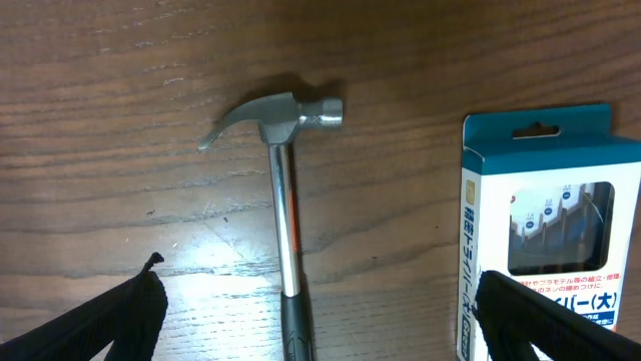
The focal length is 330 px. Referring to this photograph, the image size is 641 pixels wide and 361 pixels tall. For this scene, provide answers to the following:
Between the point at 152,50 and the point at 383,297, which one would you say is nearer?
the point at 152,50

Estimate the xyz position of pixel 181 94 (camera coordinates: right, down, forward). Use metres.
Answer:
(-0.065, -0.040, 0.155)

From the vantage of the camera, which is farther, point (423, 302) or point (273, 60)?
point (423, 302)

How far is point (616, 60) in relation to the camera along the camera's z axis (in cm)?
15.9

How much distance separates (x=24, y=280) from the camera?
17.4 centimetres

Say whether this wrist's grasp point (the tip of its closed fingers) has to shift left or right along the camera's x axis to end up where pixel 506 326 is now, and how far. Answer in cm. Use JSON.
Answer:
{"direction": "right", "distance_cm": 4.8}

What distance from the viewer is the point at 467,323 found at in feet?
0.580

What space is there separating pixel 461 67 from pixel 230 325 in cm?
18.4

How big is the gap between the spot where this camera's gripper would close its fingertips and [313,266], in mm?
84

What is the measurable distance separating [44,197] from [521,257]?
245 mm

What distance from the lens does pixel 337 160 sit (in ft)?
0.542

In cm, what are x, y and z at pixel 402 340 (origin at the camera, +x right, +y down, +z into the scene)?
(5.0, 9.6, 19.2)

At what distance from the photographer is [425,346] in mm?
193

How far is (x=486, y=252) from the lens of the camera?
156 mm

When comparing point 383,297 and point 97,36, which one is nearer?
point 97,36

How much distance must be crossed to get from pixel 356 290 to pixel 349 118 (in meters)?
0.095

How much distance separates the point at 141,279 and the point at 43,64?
132mm

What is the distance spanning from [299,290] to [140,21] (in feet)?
0.499

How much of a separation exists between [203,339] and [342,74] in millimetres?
165

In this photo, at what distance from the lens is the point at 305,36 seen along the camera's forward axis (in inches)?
5.96

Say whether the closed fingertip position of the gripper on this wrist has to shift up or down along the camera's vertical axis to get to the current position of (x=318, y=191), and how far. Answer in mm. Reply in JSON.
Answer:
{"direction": "up", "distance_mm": 29}

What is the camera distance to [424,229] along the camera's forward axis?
0.176 metres

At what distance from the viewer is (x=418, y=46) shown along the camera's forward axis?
6.07 inches

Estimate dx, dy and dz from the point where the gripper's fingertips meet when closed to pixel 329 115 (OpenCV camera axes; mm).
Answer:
(5, -63, 51)

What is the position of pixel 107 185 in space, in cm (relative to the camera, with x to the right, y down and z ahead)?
(-10.6, 0.3, 16.4)
